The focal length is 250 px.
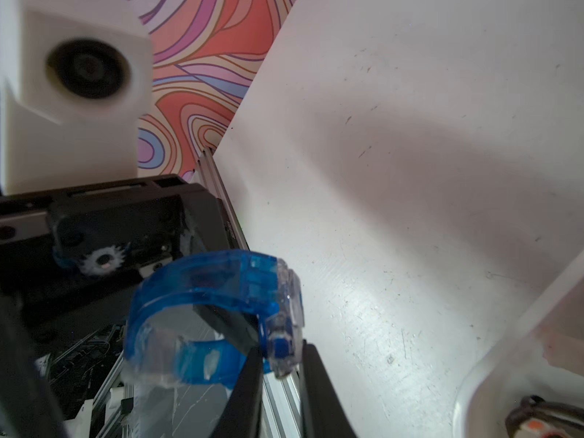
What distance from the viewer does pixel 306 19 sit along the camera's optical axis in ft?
1.560

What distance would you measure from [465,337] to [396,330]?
51 millimetres

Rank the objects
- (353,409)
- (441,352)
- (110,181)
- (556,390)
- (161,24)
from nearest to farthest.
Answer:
(110,181) < (556,390) < (441,352) < (353,409) < (161,24)

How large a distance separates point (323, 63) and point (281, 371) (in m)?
0.425

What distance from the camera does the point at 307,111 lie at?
394 mm

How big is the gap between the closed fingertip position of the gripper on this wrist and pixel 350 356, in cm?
17.7

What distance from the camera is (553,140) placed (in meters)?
0.180

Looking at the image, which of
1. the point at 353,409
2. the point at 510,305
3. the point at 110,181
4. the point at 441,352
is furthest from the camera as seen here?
the point at 353,409

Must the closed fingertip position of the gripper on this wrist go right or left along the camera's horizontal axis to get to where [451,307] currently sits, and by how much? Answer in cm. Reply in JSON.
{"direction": "right", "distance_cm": 12.7}

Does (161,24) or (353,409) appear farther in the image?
(161,24)

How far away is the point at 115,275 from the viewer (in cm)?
13.4

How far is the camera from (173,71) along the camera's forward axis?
1.735 ft

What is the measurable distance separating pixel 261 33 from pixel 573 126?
21.94 inches

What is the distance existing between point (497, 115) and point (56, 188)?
0.307 meters

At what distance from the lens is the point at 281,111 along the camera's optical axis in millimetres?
449

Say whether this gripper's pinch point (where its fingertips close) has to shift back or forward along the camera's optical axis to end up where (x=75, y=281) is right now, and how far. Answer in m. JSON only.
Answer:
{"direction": "forward", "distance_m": 0.027}

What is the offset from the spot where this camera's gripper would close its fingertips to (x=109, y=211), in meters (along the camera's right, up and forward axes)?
(-0.083, 0.054, 0.017)

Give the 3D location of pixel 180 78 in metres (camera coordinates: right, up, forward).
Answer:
(-0.250, 0.294, 0.541)

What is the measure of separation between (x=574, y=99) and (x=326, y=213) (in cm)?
21.7

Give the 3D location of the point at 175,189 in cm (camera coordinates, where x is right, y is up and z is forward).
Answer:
(-6.7, 1.6, 13.9)

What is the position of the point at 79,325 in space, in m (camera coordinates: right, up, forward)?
(-0.108, -0.050, 0.121)

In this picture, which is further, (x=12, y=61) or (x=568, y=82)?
(x=568, y=82)

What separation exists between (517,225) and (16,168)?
296mm

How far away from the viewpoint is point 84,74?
0.274 ft

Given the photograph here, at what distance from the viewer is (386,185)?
264 millimetres

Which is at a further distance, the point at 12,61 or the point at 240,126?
the point at 240,126

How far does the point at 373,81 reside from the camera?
313 millimetres
